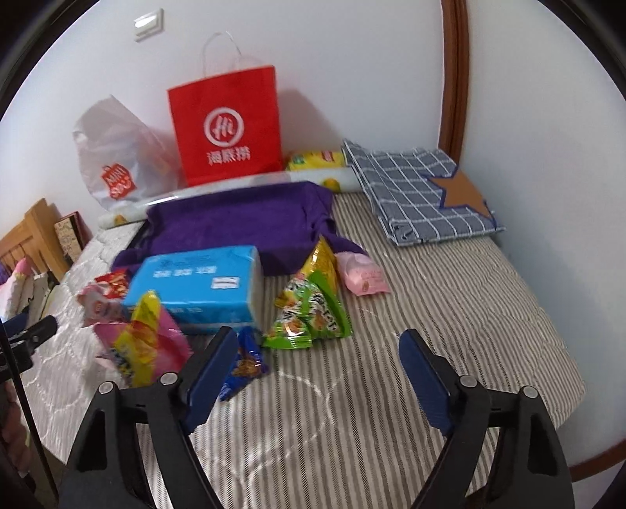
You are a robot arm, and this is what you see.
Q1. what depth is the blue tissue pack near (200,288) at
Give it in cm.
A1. About 21.1 cm.

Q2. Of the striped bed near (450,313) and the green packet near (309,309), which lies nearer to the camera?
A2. Should be the green packet.

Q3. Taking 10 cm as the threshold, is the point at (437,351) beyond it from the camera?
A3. yes

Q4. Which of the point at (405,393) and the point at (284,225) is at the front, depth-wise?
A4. The point at (405,393), I think.

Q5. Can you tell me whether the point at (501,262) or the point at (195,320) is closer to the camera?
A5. The point at (195,320) is closest.

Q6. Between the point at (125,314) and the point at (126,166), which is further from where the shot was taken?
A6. My answer is the point at (126,166).

